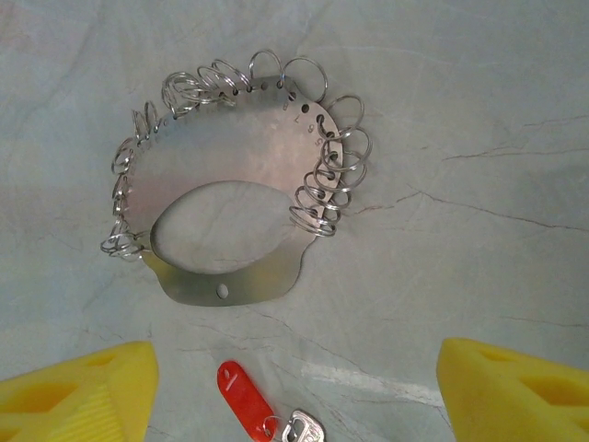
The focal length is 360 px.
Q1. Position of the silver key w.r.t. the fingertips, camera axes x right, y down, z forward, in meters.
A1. 0.004, 0.063, 0.086

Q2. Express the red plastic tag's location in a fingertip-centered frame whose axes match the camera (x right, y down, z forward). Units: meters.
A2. -0.022, 0.066, 0.101

